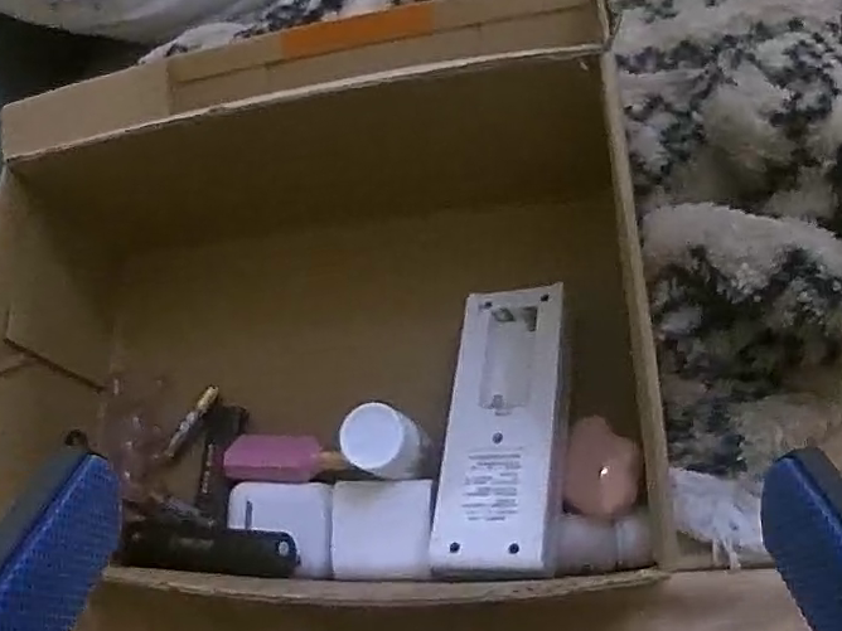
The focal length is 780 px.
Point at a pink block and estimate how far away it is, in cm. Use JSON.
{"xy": [270, 457], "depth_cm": 32.7}
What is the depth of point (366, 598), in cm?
21.9
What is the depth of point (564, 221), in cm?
36.2
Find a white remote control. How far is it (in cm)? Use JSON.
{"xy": [501, 432], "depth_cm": 29.0}
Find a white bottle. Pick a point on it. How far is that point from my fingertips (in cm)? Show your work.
Where the fingertips would meet: pixel (454, 451), depth ≈ 12.9 cm
White bottle: pixel (383, 437), depth ≈ 29.0 cm
Ahead = object depth − fingertip depth = 29.0 − 12.9 = 16.1 cm
Right of the fingertips ≈ -2.6 cm
Down from the fingertips ≈ 4.0 cm
Distance = √(ahead² + right² + down²) = √(16.1² + (-2.6)² + 4.0²) = 16.8 cm
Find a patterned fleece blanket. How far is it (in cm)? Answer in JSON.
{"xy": [767, 15], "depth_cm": 39.2}
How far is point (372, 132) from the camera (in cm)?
32.3
